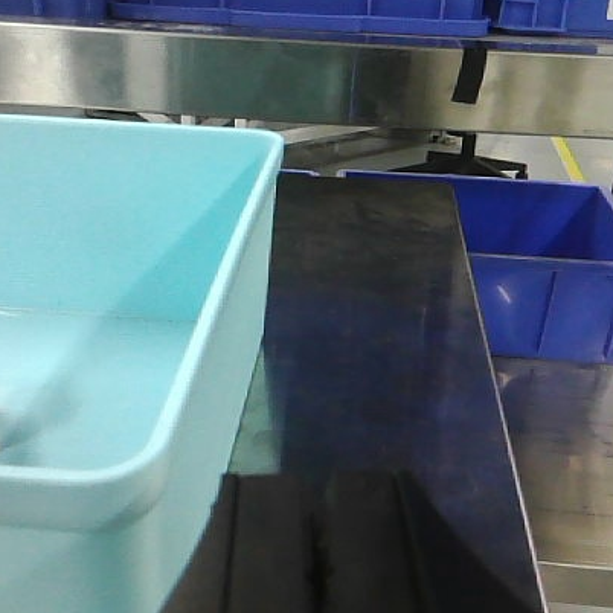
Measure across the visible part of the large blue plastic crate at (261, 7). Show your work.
Actual size ~ 34.8 cm
Endpoints: (112, 7), (482, 7)
Apparent size = 482 - 112 = 370 px
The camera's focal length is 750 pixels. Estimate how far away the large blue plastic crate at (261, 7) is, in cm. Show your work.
Distance from the camera = focal length * actual size / apparent size = 750 * 34.8 / 370 = 70.5 cm
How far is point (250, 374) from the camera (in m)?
0.349
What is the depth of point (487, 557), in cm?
27.5
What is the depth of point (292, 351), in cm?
38.5
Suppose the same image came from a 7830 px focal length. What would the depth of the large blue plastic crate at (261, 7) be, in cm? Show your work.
Distance from the camera = focal length * actual size / apparent size = 7830 * 34.8 / 370 = 736.4 cm
